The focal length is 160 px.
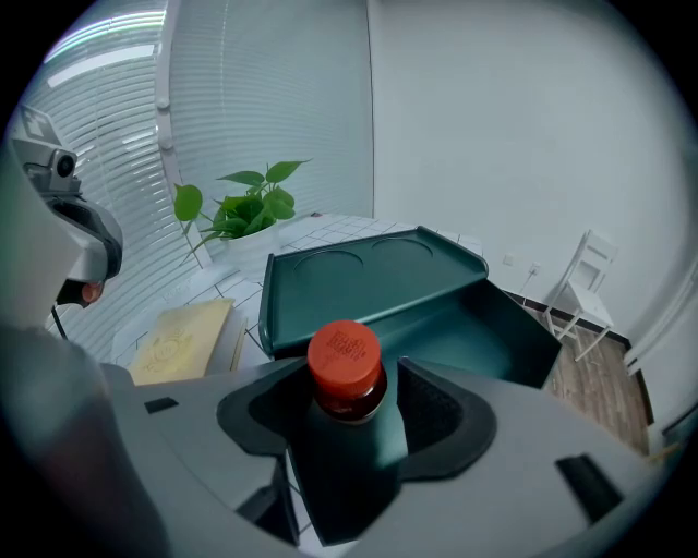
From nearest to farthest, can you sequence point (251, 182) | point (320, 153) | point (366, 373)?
point (366, 373) → point (251, 182) → point (320, 153)

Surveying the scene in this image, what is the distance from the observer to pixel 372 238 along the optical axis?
0.817 ft

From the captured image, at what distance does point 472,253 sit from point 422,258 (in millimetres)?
67

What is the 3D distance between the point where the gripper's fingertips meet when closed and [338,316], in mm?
34

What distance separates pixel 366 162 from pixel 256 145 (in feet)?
2.477

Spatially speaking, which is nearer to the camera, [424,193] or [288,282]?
[288,282]

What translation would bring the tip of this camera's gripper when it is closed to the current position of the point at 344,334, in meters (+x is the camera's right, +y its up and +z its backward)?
(0.004, 0.027, 0.031)

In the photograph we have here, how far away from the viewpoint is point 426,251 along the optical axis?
0.217 m

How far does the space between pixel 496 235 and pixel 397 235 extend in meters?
1.327

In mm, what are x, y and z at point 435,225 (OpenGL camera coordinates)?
(655, 411, -1159)

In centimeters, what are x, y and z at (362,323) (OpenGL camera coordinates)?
(0.9, -3.6, -12.9)

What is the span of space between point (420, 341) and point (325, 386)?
142 millimetres

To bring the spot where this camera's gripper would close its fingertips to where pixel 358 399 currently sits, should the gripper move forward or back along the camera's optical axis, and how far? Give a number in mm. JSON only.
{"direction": "back", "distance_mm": 31}

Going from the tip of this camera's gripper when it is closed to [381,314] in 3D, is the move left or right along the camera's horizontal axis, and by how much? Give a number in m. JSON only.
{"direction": "right", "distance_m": 0.032}

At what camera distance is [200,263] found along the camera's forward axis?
357 millimetres

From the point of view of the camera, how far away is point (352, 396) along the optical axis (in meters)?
0.072

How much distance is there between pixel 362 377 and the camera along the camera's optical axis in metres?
0.061

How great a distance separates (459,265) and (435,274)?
44mm

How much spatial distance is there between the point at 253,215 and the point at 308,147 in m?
0.539

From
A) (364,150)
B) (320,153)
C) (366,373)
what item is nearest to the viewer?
(366,373)

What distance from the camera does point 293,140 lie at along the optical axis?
1.617ft

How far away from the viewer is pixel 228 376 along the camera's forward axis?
53 mm

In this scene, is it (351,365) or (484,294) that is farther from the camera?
(484,294)

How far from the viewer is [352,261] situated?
204 millimetres

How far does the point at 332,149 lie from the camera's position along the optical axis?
665 millimetres

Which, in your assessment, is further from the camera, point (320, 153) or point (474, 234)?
point (474, 234)

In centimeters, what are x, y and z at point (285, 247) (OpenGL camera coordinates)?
(-17.5, 8.1, -41.9)
